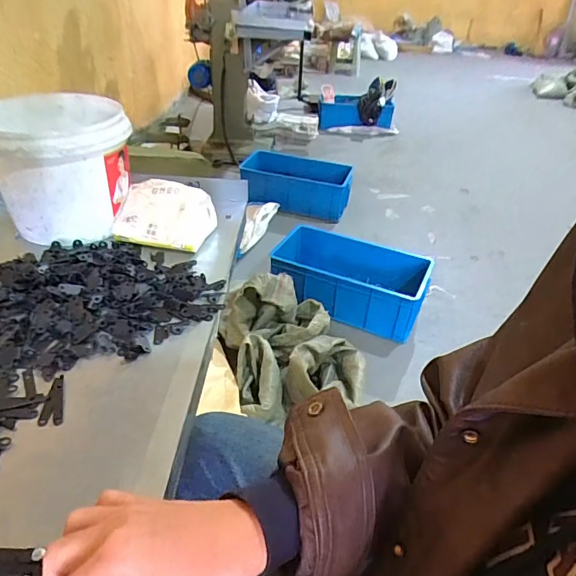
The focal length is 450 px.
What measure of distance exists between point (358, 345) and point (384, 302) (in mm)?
186

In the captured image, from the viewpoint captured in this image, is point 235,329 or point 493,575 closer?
point 493,575

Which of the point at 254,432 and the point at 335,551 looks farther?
the point at 254,432

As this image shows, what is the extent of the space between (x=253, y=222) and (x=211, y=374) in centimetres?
105.6

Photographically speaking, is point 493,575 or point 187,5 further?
point 187,5

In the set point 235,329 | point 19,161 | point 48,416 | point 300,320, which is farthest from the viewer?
point 300,320

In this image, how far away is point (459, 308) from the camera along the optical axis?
184.7 cm

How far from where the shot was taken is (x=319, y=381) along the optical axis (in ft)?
4.822

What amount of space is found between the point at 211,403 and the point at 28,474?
3.206ft

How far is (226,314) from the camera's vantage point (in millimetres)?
1590

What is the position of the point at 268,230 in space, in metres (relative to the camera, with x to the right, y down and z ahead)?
(-0.097, -0.285, 2.231)

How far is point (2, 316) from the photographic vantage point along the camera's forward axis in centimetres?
47.0

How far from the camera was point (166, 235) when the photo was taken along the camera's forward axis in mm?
592

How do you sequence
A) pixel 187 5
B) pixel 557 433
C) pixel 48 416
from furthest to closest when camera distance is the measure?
pixel 187 5
pixel 48 416
pixel 557 433

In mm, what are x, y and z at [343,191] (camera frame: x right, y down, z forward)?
(306, -529, 2448)

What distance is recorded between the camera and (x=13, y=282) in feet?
1.705

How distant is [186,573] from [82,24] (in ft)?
8.961

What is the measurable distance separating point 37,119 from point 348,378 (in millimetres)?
1041

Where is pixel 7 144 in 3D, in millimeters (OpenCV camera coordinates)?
(-321, -164, 512)

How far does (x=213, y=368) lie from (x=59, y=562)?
1135mm

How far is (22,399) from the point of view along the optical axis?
399mm

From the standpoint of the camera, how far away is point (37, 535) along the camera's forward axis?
0.309 m

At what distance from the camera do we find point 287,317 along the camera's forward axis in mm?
1537
